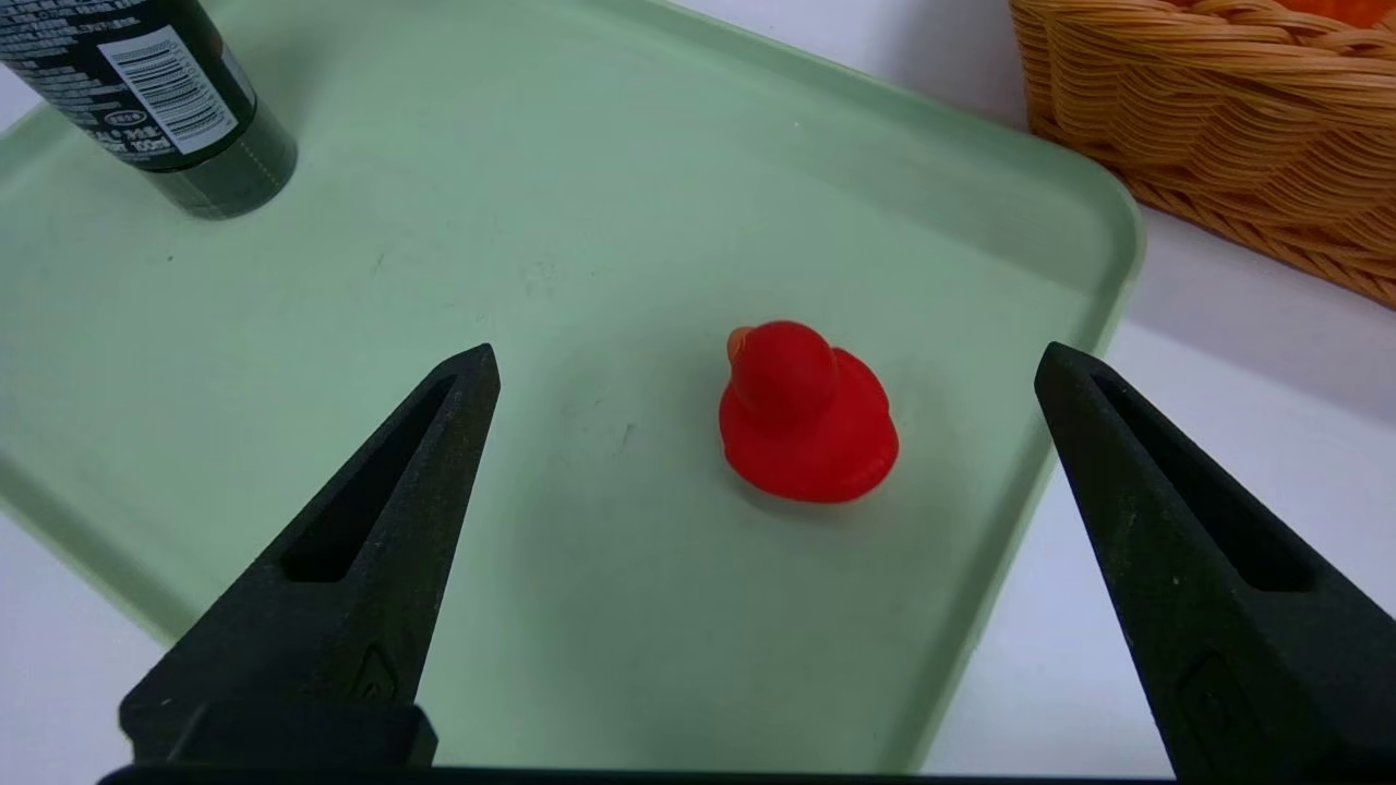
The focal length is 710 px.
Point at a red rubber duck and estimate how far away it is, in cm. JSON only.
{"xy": [807, 420], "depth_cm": 17.8}
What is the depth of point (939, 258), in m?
0.23
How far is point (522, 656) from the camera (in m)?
0.19
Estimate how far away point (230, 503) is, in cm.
21.3
